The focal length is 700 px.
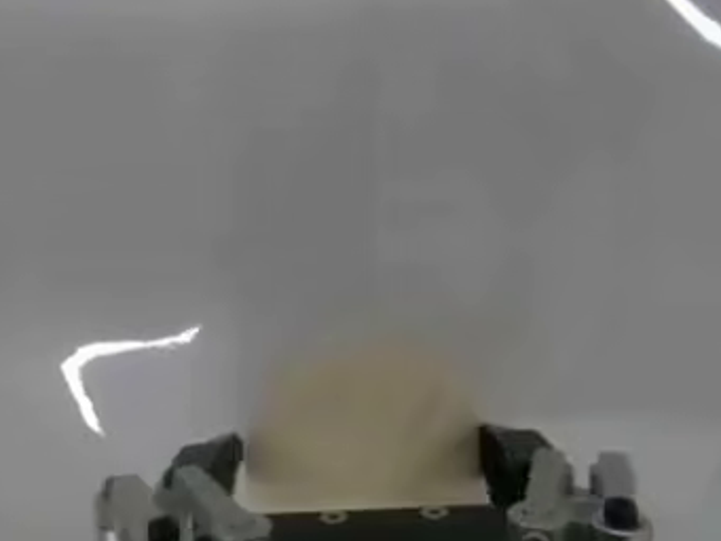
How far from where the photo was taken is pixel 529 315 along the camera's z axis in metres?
0.242

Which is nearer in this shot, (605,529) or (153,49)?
(605,529)

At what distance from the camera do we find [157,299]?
223 millimetres

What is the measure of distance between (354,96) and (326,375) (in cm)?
9.4

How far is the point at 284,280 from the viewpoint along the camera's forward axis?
0.228m

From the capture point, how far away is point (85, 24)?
213 millimetres

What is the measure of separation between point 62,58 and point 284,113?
0.070 meters

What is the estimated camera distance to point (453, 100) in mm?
232

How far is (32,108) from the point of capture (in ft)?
0.694

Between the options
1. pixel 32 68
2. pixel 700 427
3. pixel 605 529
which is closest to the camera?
pixel 605 529

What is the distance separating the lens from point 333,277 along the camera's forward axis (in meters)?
0.230

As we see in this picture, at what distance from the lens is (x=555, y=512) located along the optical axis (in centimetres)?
15.7

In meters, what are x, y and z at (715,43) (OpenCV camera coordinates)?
(0.119, -0.076, 0.242)

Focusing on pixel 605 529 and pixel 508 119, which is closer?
pixel 605 529

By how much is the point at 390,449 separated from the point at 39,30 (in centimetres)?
17.2

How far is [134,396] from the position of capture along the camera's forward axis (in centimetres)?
22.5

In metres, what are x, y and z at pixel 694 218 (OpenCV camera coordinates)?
(0.115, -0.018, 0.247)

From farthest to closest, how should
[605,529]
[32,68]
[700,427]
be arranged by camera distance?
[700,427] > [32,68] > [605,529]

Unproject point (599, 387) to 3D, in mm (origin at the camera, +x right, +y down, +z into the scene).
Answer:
(83, 41, 248)

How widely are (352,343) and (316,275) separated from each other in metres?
0.033

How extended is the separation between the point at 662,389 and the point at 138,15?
21.7cm

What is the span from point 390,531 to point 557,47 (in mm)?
164
